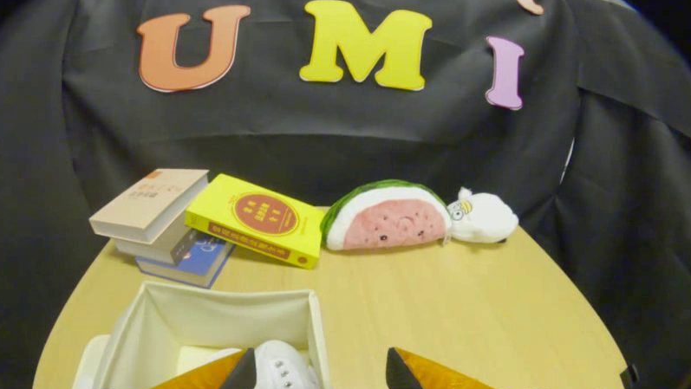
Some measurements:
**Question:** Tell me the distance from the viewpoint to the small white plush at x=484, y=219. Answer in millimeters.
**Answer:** around 608 millimeters

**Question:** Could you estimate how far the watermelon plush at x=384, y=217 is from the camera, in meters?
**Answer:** around 0.551 meters

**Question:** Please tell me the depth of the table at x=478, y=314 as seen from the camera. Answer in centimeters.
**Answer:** around 42.3 centimeters

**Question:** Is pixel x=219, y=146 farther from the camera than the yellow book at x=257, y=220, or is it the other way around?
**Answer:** pixel x=219, y=146

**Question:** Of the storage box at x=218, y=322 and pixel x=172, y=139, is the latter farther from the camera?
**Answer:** yes

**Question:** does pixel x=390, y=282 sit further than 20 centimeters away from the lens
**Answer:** yes

